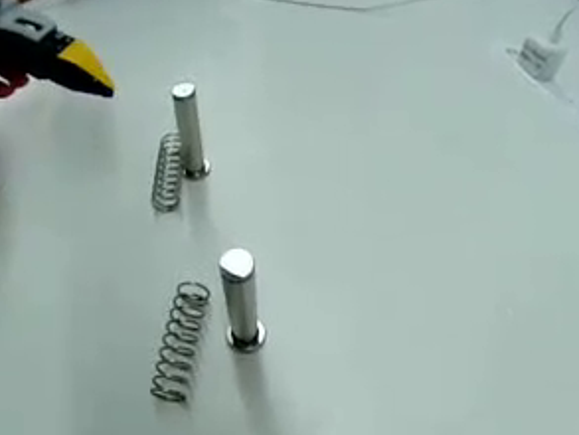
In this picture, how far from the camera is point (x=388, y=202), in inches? 9.1 in
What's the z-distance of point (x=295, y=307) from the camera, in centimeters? 18.7 cm
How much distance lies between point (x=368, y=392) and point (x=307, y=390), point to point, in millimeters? 26 mm
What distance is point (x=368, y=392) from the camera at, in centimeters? 16.2 cm
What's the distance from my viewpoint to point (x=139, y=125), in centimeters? 27.2 cm
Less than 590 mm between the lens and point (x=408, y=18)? yes
